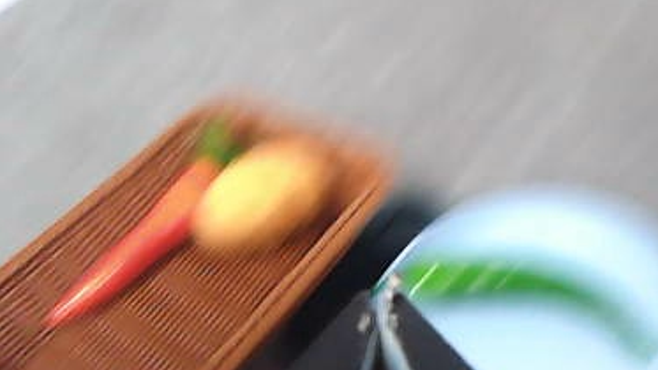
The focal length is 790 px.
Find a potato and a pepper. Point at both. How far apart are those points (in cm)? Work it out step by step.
Potato: at (272, 189), depth ≈ 53.7 cm
Pepper: at (166, 224), depth ≈ 56.2 cm
Offset in the image plane ≈ 8.2 cm
Depth offset = 56.2 − 53.7 = 2.5 cm
Straight-line distance = √(offset in the image plane² + depth offset²) = √(8.2² + 2.5²) = 8.6 cm
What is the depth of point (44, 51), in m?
0.84
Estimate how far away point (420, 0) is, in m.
0.80
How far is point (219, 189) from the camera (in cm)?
54.7
